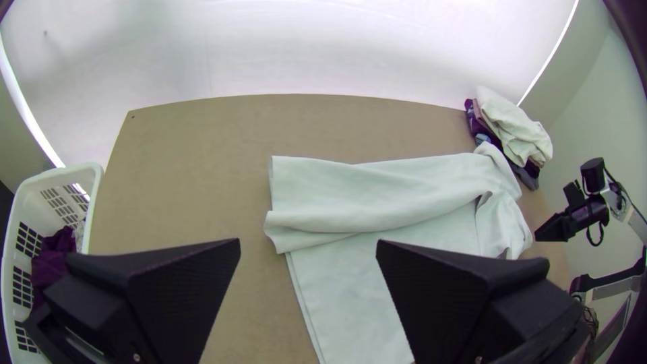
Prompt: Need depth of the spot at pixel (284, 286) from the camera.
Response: 10.8 inches.

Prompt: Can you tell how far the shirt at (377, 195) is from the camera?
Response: 13.9 inches.

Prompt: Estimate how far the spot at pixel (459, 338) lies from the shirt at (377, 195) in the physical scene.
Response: 12.4 inches.

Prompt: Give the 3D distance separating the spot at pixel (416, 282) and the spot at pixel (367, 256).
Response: 9.8 inches.

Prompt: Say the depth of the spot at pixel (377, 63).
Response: 19.4 inches.

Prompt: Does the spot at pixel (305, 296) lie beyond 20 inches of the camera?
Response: No.

